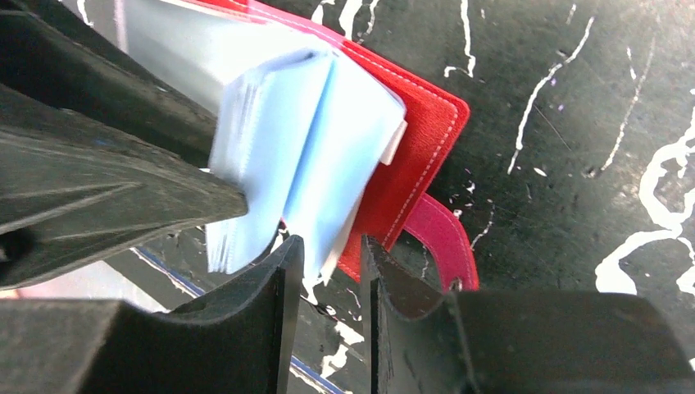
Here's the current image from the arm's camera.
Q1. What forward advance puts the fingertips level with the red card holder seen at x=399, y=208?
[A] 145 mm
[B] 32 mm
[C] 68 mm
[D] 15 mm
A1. D

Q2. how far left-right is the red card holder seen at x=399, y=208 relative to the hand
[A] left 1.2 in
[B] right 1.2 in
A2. B

